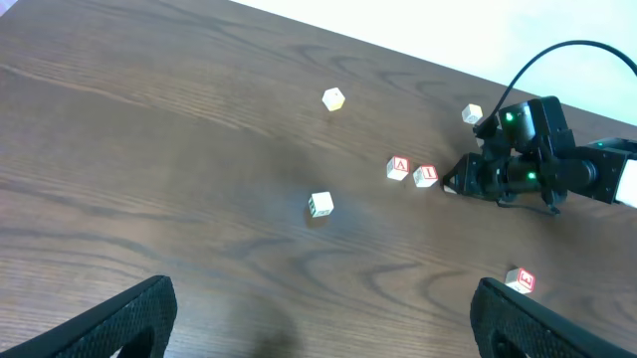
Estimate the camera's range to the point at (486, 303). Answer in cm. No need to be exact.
9 centimetres
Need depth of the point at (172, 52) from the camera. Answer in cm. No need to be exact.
62 centimetres
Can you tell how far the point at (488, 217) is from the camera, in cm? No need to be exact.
62 centimetres
